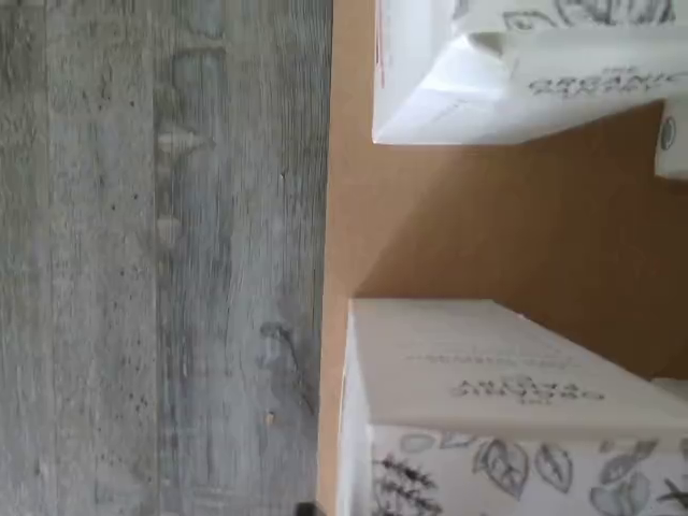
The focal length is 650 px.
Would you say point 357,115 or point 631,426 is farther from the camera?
point 357,115

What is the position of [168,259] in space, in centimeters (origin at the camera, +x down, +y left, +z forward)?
(-0.6, 10.2, 35.7)

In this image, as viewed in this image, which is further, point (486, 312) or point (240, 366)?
point (240, 366)

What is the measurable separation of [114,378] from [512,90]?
0.976 ft

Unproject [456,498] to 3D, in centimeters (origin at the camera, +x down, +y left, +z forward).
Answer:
(3.8, -1.7, 10.9)

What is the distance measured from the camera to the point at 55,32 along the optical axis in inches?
13.42

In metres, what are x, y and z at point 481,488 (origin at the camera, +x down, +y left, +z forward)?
(0.036, -0.021, 0.108)

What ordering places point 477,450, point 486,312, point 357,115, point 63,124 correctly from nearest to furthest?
point 477,450 < point 486,312 < point 357,115 < point 63,124

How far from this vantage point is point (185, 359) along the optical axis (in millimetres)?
363

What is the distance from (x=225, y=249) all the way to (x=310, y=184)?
0.06m

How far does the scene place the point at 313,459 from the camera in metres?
0.38

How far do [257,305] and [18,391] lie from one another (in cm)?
13.8

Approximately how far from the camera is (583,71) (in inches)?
4.68

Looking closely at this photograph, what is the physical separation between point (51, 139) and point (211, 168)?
0.08 m

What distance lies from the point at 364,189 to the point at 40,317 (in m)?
0.20

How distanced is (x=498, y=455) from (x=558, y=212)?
0.664ft

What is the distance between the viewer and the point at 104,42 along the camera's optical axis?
34.3cm

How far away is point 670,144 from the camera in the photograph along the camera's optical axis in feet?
0.90

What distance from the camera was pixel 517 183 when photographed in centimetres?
28.9

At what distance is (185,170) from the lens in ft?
1.16

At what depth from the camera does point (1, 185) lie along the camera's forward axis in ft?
1.14

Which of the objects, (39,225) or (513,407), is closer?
(513,407)

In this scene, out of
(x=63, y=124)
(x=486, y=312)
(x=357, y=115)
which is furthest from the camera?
(x=63, y=124)
